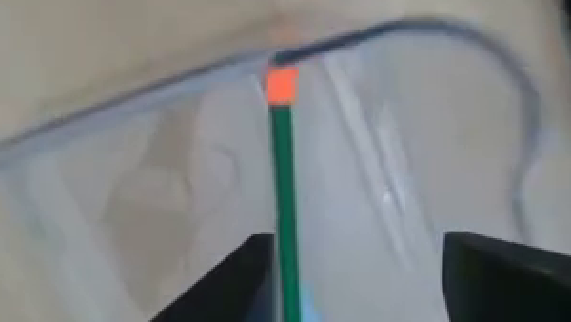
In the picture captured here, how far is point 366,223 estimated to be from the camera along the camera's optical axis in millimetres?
256

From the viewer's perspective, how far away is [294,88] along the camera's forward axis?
23.2 centimetres

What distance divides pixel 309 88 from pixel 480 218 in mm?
95

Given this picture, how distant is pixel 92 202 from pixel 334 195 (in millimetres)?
95

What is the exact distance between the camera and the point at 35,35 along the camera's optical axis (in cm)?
21.5

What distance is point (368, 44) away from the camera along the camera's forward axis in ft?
0.754

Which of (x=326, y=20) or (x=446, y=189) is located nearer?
(x=326, y=20)

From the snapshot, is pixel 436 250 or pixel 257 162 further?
pixel 436 250

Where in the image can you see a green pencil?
(286,271)

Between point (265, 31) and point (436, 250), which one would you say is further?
point (436, 250)

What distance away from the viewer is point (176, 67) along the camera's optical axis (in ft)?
0.736

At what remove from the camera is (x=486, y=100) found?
243 mm

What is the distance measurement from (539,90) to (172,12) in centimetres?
14.6

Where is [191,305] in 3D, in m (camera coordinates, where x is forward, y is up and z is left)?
(0.078, -0.018, 0.012)

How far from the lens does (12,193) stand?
0.764ft

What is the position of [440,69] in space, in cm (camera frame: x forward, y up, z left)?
(23.7, 3.5, -6.0)

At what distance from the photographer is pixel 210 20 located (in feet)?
0.722

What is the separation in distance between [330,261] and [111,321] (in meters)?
0.094
